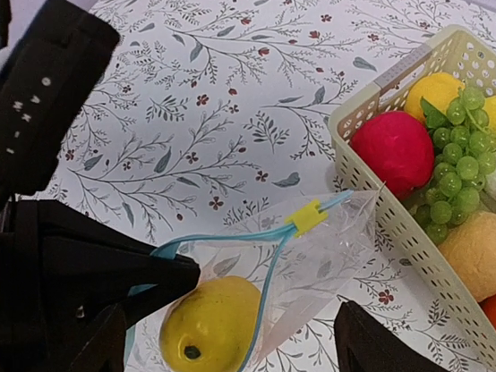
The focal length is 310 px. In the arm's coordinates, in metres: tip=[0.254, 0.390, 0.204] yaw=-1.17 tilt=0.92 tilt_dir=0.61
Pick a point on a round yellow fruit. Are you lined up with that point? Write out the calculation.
Round yellow fruit: pixel (208, 328)
Spot straight below the gripper: (251, 316)
Offset right in the picture ≈ -0.017 m
Offset up in the picture ≈ -0.005 m
Picture right, in the arm's axes = (cos(yaw), sin(yaw)) = (cos(-1.17), sin(-1.17)) = (0.390, -0.921)
Picture up, in the arm's axes = (-sin(yaw), cos(yaw)) = (0.921, 0.390)
Move = offset right × picture right + offset up × picture up = -0.017 × (0.390, -0.921) + (-0.005) × (0.921, 0.390) = (-0.011, 0.014) m
Target = tip + move = (0.254, 0.390) + (-0.011, 0.014) = (0.243, 0.404) m
Distance to move = √((-0.011)² + 0.014²) = 0.018 m
Lined up (within 0.02 m)? 0.018 < 0.02, so yes
